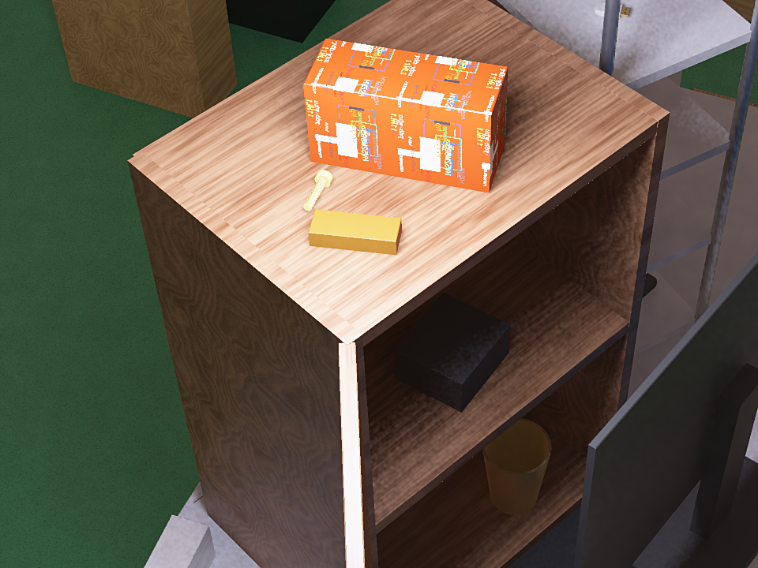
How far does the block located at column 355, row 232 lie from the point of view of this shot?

About 1.27 meters.

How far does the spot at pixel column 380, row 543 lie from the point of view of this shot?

About 1.77 meters.

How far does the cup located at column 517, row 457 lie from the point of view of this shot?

About 1.80 meters.

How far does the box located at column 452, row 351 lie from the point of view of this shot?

About 1.52 meters.

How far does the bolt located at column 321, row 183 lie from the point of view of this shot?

About 1.33 meters.

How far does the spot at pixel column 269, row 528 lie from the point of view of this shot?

About 1.66 meters.

